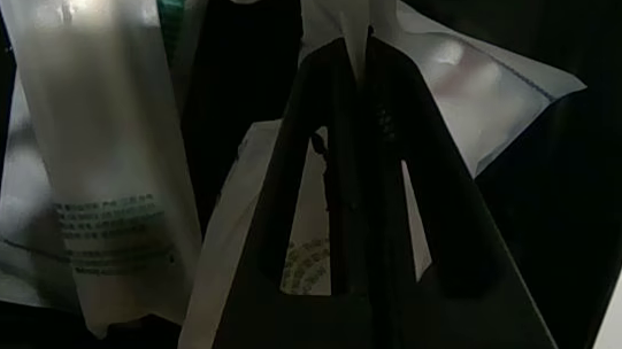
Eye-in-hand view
camera range to the spot at pixel 428,12: 159 mm
Distance (the spot at pixel 124,239, the spot at pixel 122,128): 24 mm
the spot at pixel 161,157 → the spot at pixel 428,12 length: 65 mm
